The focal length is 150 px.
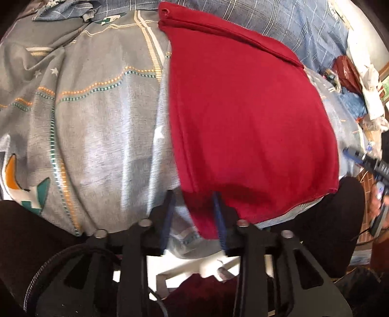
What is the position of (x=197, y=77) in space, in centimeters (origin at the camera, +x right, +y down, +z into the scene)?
(0.6, -9.1, 15.0)

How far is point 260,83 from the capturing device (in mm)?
177

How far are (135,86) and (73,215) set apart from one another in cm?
13.6

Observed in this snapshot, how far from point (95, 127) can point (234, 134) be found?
0.134 metres

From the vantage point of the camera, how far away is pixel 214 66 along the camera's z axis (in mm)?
165

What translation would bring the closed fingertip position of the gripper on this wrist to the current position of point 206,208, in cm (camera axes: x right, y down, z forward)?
(1.1, 0.3, -1.8)

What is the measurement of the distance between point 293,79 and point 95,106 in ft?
1.095

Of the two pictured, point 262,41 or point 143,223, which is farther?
point 262,41

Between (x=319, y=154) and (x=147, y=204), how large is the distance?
0.245 meters

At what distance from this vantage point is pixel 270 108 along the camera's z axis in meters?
0.165

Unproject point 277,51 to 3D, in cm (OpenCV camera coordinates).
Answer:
(20.6, -26.1, 24.9)

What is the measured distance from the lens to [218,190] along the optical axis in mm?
128

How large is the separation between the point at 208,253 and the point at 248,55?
316mm

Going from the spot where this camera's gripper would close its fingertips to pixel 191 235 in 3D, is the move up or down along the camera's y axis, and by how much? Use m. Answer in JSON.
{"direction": "down", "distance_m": 0.038}

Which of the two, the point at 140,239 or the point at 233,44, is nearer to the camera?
the point at 140,239

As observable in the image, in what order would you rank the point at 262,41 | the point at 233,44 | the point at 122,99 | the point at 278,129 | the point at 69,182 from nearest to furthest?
the point at 69,182
the point at 122,99
the point at 278,129
the point at 233,44
the point at 262,41

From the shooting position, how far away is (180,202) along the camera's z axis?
126 millimetres

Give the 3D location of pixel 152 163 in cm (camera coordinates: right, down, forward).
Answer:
(-3.4, 0.3, 12.2)

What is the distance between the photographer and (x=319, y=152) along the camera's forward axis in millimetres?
172

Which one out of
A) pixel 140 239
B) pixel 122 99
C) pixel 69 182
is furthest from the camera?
pixel 122 99

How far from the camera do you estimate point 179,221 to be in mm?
127

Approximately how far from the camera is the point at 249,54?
20.7 centimetres

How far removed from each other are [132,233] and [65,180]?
0.089 m

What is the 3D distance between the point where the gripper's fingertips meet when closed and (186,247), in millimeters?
53

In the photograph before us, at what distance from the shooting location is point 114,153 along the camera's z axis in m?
0.119

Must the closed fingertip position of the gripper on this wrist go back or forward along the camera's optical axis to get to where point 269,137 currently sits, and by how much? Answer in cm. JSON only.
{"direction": "forward", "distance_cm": 2.1}

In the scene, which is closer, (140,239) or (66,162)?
(140,239)
